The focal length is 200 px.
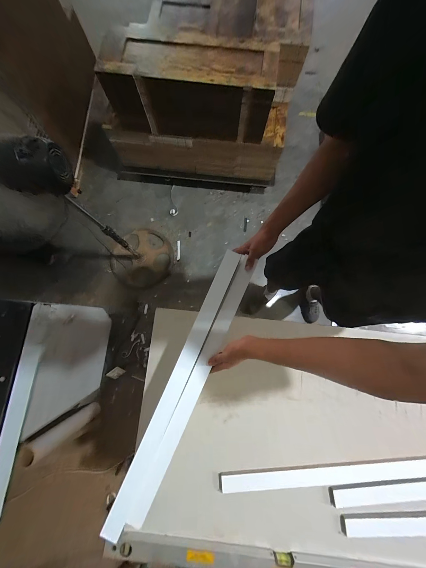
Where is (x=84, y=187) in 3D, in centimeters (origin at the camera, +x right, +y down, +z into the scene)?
(-99.6, -74.9, 156.8)

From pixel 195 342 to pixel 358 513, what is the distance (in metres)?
0.675

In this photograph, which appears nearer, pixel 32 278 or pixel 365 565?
pixel 365 565

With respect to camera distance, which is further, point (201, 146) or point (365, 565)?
point (201, 146)

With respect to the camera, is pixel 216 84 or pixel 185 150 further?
pixel 185 150

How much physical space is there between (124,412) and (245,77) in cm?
198.2

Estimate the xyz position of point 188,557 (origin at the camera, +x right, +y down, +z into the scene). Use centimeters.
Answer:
(-6.7, 73.8, 54.6)

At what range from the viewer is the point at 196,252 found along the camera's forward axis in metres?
1.555

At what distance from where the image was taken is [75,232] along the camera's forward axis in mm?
1294

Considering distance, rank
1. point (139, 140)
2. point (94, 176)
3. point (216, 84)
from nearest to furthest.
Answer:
1. point (216, 84)
2. point (139, 140)
3. point (94, 176)

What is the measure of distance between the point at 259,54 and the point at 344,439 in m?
1.491

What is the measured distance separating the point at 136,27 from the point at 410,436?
2051mm

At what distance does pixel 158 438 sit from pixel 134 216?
1514 mm

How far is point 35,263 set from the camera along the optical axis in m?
1.251

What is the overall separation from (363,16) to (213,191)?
1.693 meters

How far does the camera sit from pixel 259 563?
0.544m

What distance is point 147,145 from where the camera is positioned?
1222mm

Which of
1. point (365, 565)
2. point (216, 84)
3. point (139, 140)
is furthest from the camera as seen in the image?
point (139, 140)

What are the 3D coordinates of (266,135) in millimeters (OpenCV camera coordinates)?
(309, -856, 1168)

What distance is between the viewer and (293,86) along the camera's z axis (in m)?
1.055

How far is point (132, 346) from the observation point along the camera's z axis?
1420 mm

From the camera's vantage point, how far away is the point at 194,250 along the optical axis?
5.111 ft

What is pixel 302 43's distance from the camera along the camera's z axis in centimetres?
91.4
